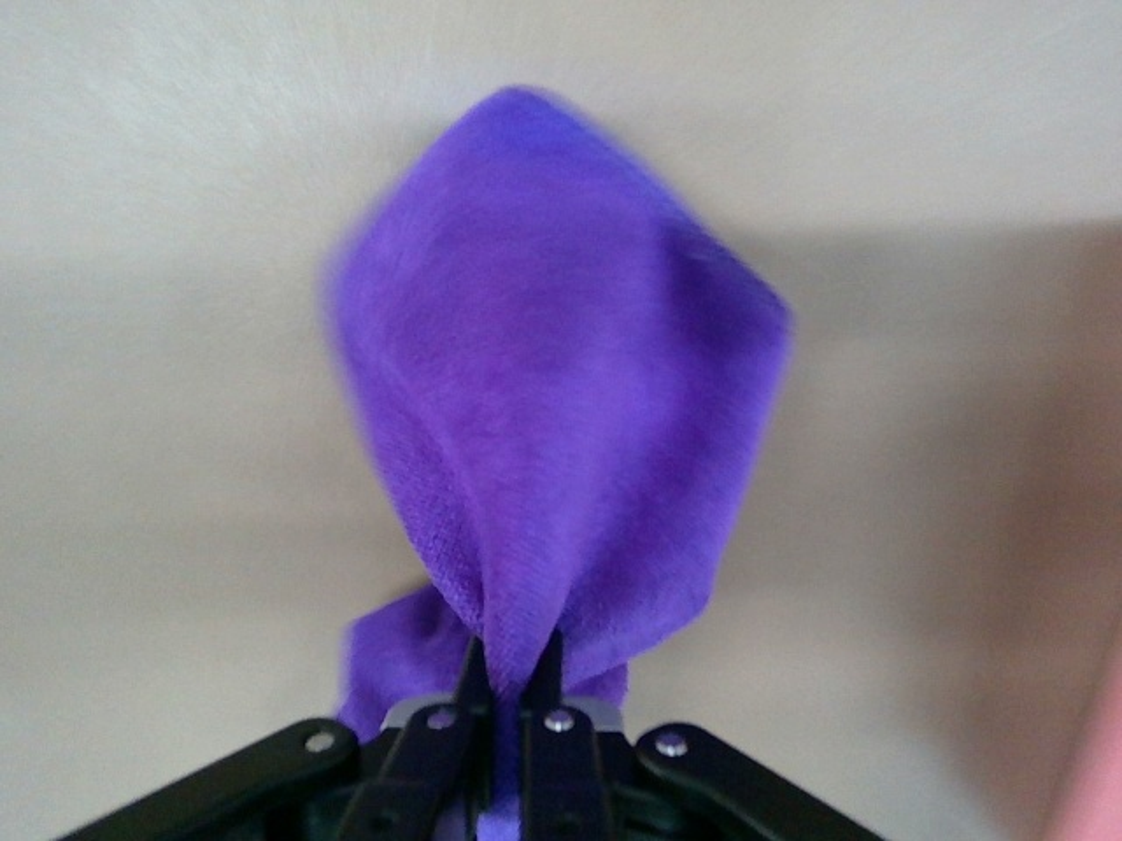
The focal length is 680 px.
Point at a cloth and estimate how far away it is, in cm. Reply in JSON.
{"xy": [563, 358], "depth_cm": 15.8}
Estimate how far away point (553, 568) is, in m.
0.138
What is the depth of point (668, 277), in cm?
18.8
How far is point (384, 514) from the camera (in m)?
0.224
